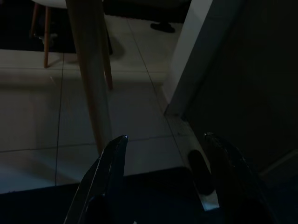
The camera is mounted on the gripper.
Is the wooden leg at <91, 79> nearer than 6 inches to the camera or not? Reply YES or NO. NO.
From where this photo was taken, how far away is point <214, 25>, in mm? Roughly 742 millimeters.
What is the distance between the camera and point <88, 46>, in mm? Roughly 333 millimeters.
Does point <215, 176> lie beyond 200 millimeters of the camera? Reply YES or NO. NO.
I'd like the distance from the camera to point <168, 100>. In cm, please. Roughly 103.2 centimeters.
